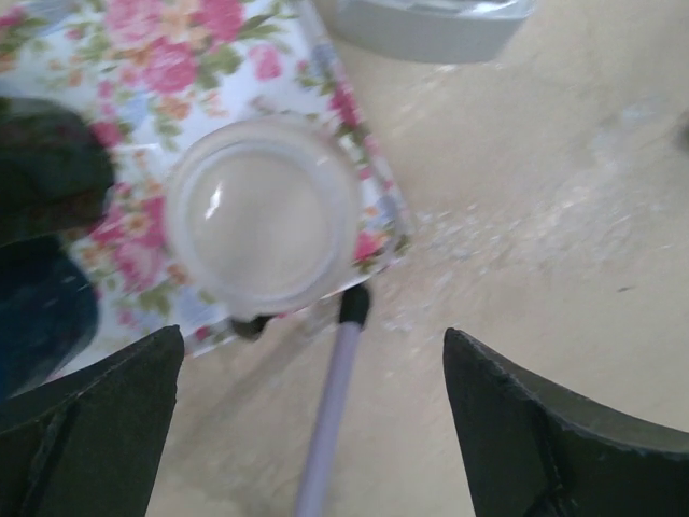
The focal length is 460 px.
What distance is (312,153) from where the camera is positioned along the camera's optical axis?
176 mm

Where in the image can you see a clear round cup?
(263, 210)

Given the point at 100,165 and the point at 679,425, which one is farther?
the point at 679,425

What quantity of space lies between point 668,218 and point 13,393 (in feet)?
1.228

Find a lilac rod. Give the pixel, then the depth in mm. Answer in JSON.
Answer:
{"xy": [331, 409], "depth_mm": 245}

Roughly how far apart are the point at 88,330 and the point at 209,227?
171 millimetres

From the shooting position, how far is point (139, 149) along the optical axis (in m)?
0.266

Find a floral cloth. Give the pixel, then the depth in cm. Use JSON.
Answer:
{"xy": [198, 65], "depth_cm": 25.3}

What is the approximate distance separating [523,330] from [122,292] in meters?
0.257

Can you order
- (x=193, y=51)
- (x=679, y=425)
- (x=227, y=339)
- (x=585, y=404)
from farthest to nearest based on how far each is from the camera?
(x=679, y=425) → (x=227, y=339) → (x=193, y=51) → (x=585, y=404)

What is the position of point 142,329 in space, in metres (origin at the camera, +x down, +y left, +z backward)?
(0.046, 0.132, -0.299)

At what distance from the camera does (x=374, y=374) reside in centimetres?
30.7

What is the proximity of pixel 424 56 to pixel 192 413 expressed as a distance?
27.1 centimetres

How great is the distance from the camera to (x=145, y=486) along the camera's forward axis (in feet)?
0.384

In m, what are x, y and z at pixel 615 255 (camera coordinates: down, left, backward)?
(-0.002, -0.163, -0.280)

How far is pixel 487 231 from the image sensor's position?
0.278 meters

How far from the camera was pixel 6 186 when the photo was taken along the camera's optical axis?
0.197 metres

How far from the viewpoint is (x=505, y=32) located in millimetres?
205

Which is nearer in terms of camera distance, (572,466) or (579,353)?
(572,466)

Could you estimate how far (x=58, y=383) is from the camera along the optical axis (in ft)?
0.315
